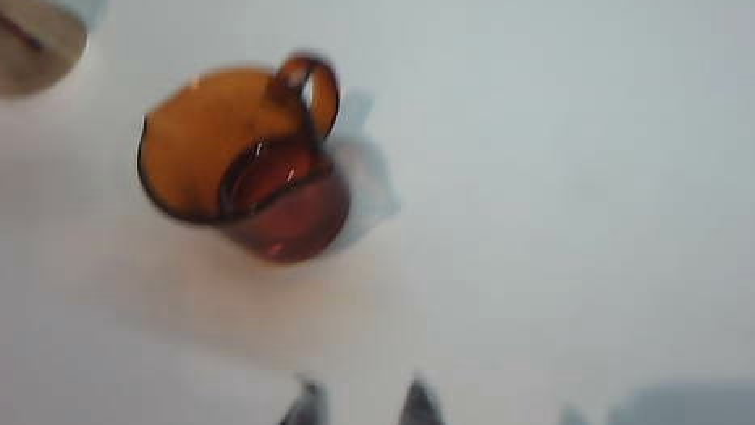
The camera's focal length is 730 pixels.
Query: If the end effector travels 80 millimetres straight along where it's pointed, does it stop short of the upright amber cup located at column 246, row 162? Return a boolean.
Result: True
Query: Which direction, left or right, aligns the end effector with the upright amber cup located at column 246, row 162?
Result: Left.
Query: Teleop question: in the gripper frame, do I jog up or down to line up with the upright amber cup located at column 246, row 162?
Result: Down.
